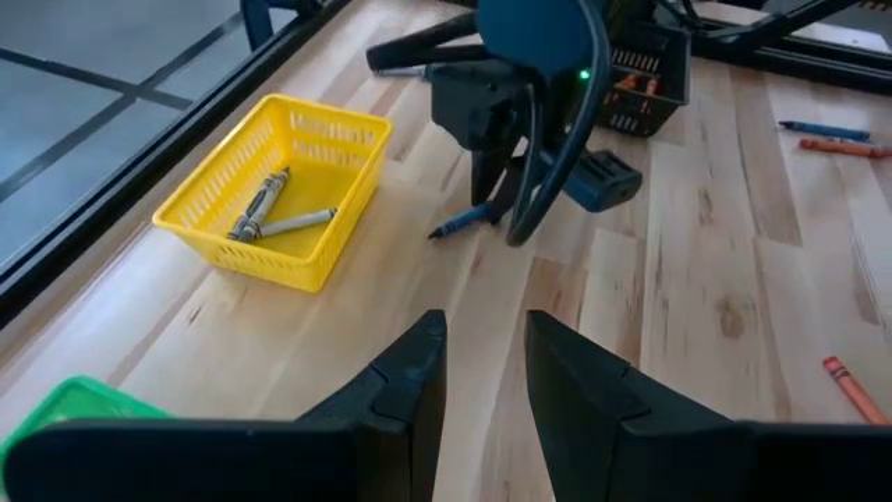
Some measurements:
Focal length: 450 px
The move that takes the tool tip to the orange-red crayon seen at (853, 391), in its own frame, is twenty-six centimetres right, thirteen centimetres down and fifteen centimetres forward.
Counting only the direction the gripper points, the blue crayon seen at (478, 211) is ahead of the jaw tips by twenty-seven centimetres.
